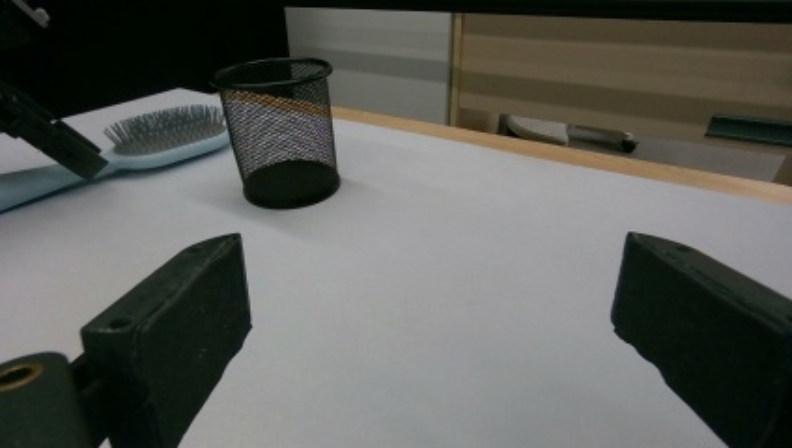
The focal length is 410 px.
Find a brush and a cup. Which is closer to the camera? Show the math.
Brush: at (161, 137), depth ≈ 40.3 cm
Cup: at (273, 88), depth ≈ 27.0 cm
Compare the depths: 27.0 < 40.3
Closer to the camera: cup
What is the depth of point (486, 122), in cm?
183.5
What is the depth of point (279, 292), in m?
0.24
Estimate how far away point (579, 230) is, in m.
0.29
